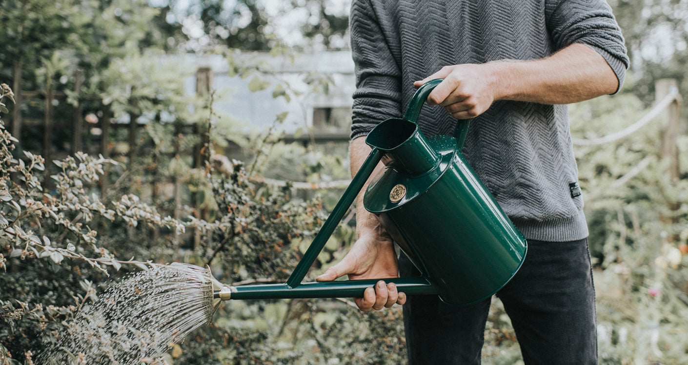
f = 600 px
Need the closer of the sweater cuff @ (613, 65) and the wooden post @ (204, 140) to the camera.

the sweater cuff

What's the as-the-crow-flies distance from the sweater cuff @ (613, 65) to the green watering can @ (417, 219)?

0.442 m

How far away from the viewer does the green watering can @ (417, 219) sit?

0.957 m

